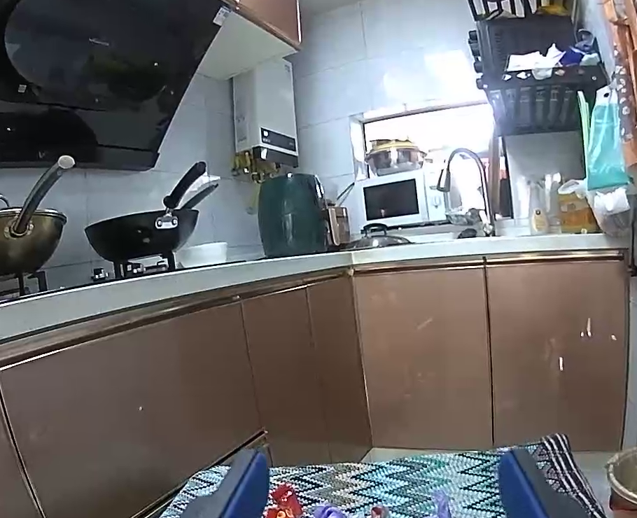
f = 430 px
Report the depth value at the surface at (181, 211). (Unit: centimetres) Approx. 102.0 centimeters.
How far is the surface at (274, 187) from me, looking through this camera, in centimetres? Approx. 156.4 centimeters.
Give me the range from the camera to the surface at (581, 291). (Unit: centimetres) Approx. 109.6 centimeters.
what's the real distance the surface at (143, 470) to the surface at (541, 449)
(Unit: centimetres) Approx. 63.7 centimeters.
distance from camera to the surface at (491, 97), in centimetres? Approx. 125.3 centimeters.
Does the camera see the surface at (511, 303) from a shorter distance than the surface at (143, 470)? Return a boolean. False
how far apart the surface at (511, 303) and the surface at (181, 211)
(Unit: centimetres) Approx. 96.5 centimeters.
